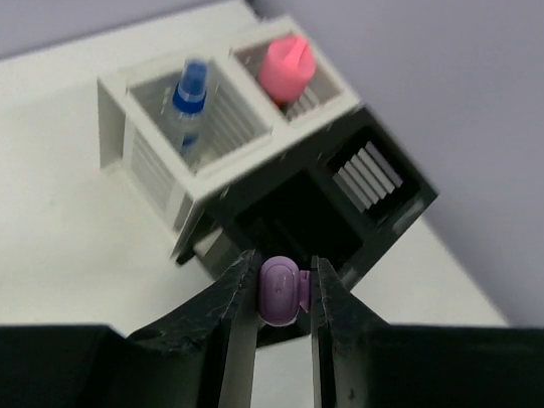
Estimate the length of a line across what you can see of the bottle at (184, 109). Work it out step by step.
Physical span ~ 2.8 cm
Edges: (164, 106), (201, 113)
Apparent span = sqrt((201 - 164)**2 + (113 - 106)**2) = 38 px
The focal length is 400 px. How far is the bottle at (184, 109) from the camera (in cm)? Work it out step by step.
Distance = focal length * physical span / apparent span = 400 * 2.8 / 38 = 29.5 cm
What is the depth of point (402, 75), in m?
0.480
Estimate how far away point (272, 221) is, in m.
0.380
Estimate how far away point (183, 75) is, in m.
0.270
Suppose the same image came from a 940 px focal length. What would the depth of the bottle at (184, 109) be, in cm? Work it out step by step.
Distance = focal length * physical span / apparent span = 940 * 2.8 / 38 = 69.3 cm
